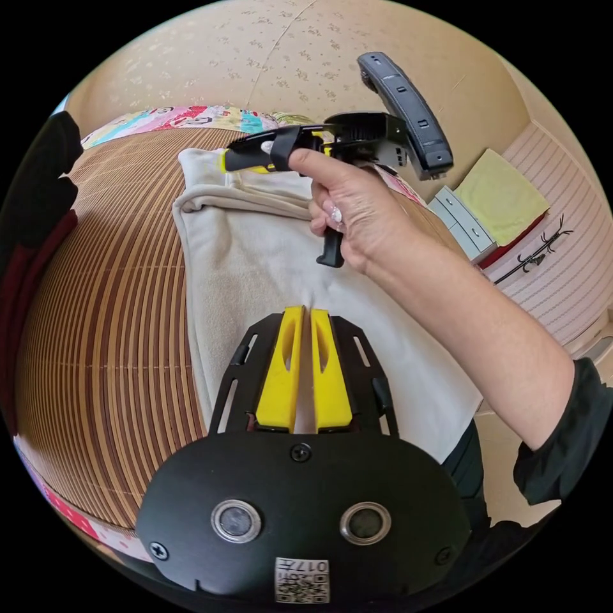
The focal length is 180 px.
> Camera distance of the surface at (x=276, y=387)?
around 2.9 inches
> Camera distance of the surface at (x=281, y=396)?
around 2.8 inches
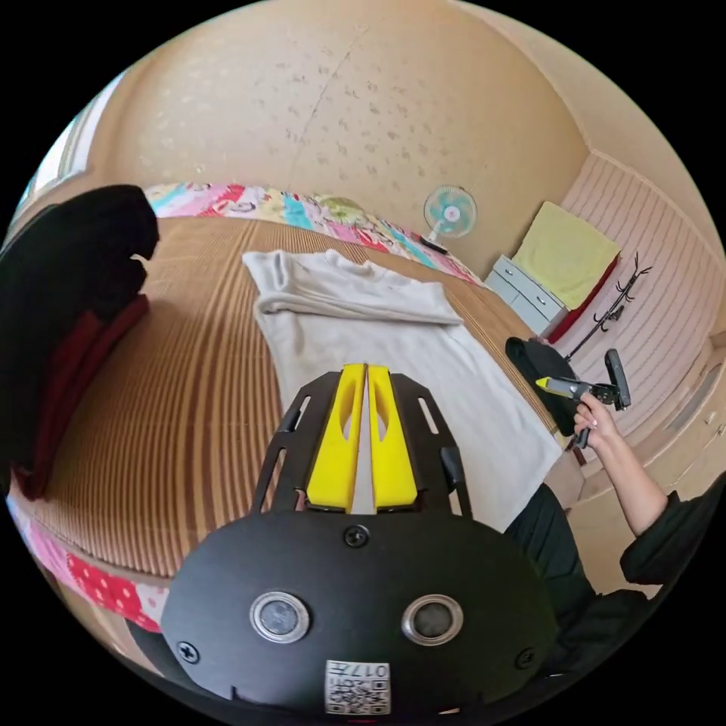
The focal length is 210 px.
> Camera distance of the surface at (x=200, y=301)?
around 11.0 inches
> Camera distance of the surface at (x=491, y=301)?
around 40.5 inches
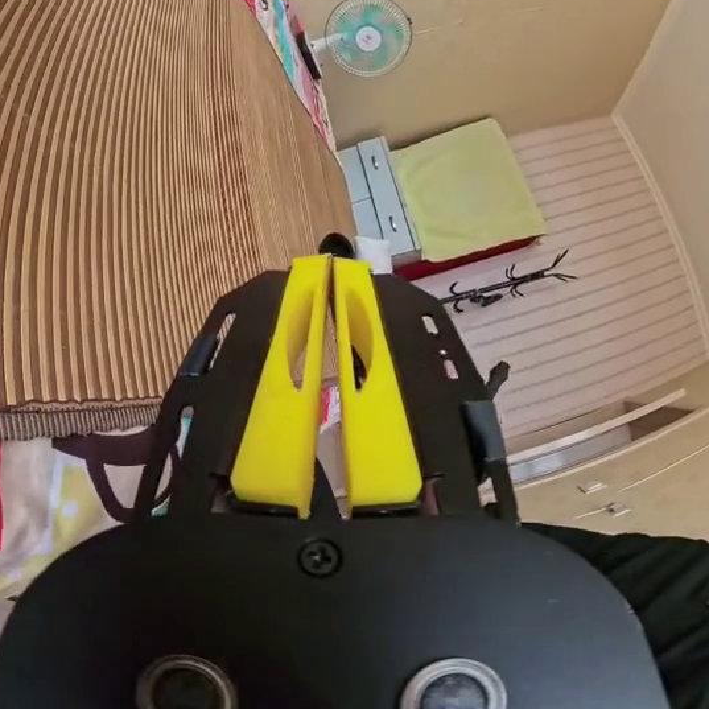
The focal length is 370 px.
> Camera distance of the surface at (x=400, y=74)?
around 73.0 inches
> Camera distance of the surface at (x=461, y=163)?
around 99.2 inches
